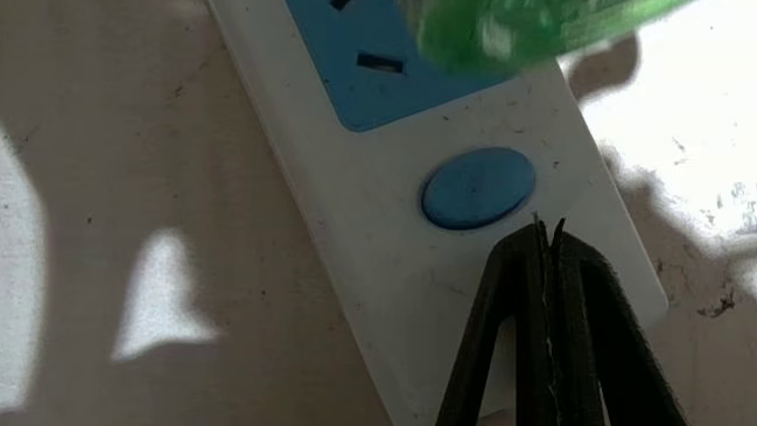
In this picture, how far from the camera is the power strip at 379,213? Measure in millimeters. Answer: about 137 millimeters
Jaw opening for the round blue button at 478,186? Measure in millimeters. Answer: about 14 millimeters
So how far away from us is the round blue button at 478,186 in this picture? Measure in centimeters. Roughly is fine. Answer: about 14 centimeters
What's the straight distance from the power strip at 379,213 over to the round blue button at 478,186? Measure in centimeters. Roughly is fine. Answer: about 2 centimeters
